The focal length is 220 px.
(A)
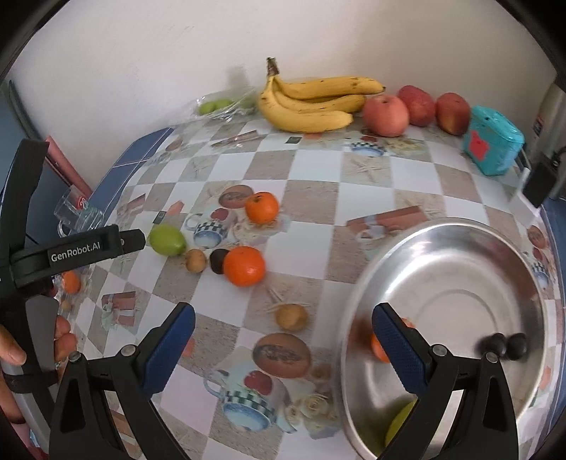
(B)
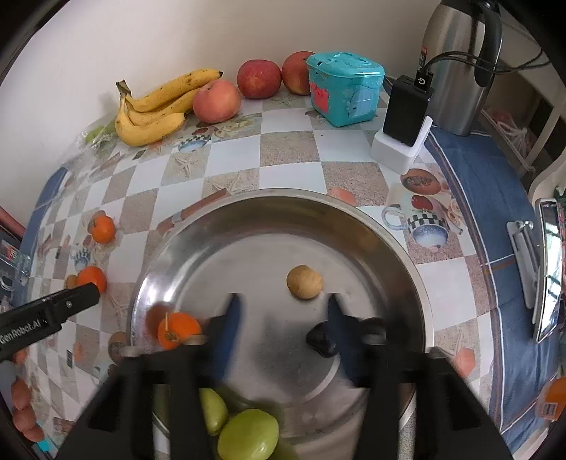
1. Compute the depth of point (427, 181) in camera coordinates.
19.8 centimetres
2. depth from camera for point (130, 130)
27.2 centimetres
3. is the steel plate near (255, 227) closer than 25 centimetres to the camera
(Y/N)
Y
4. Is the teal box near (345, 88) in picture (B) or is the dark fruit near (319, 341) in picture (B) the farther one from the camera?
the teal box
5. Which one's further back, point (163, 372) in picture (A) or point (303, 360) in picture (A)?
point (303, 360) in picture (A)
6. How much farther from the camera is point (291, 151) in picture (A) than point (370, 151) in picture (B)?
7.9 centimetres
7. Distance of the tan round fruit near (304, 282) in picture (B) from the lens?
15.1 centimetres
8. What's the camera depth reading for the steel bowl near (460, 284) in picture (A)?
15.5 centimetres
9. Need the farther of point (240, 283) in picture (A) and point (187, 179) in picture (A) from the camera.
point (187, 179) in picture (A)
